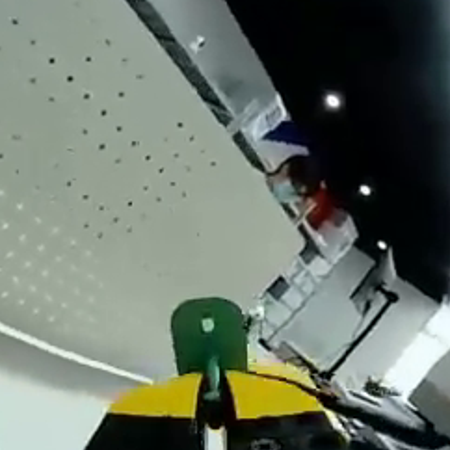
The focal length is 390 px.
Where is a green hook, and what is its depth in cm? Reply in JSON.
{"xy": [207, 333], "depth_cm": 12.2}
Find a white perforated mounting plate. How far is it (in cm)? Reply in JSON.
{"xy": [2, 153], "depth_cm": 34.0}
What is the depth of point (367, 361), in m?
5.061
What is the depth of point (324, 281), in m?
5.332
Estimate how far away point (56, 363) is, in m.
0.457
